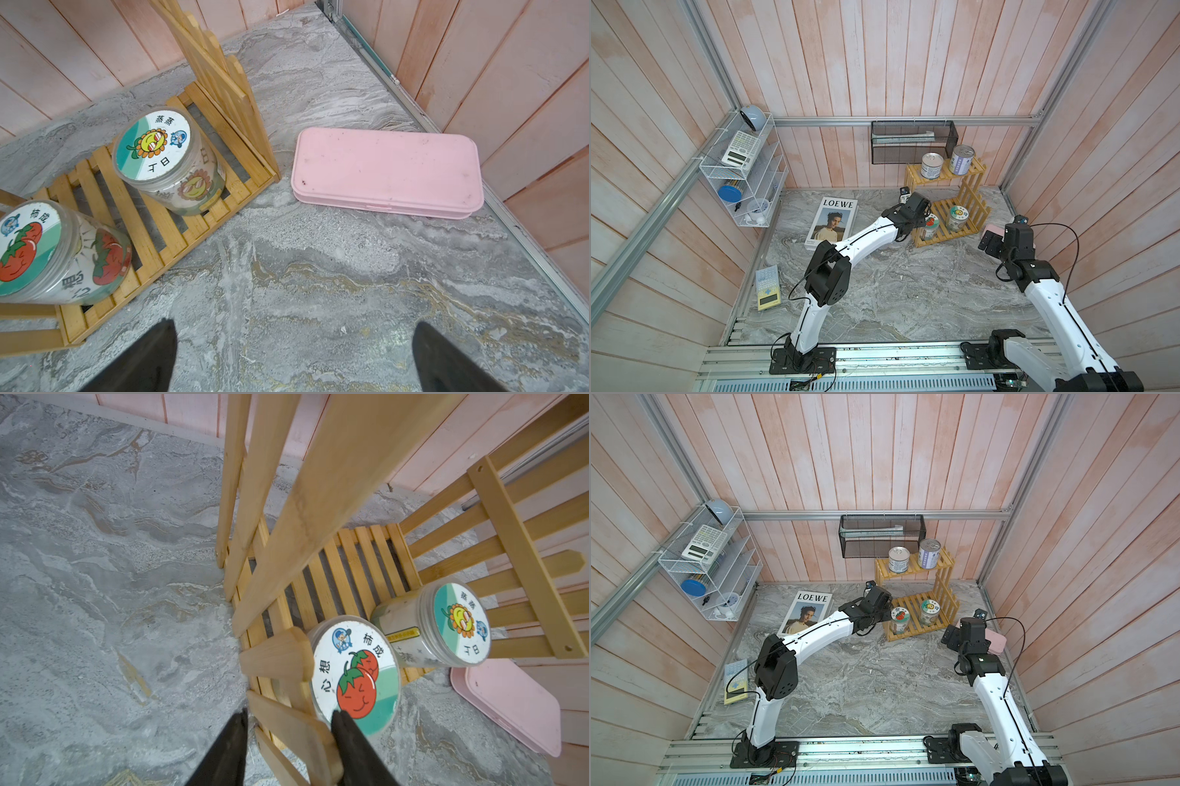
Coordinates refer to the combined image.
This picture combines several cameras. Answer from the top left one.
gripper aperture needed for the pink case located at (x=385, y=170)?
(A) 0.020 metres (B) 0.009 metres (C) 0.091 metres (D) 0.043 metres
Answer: C
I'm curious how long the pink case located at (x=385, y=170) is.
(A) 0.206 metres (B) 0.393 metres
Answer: A
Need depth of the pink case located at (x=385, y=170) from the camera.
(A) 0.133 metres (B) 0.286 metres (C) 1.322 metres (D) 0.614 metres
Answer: B
